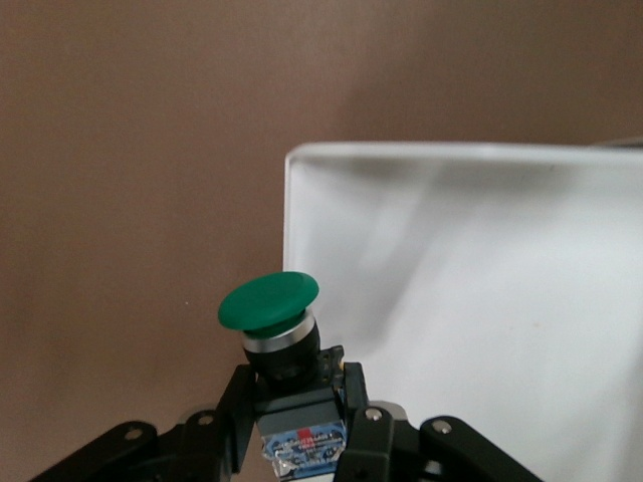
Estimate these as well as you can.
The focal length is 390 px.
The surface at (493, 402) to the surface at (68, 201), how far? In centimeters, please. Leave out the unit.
33
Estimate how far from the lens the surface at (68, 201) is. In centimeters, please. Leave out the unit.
27
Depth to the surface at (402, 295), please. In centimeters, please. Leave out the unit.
27
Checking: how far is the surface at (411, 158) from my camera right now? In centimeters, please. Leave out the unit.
25
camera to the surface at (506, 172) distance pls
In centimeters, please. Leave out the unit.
25
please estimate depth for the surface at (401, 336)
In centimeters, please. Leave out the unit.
27
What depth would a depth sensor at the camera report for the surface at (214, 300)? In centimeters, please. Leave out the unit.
29
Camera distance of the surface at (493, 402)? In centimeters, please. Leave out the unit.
28
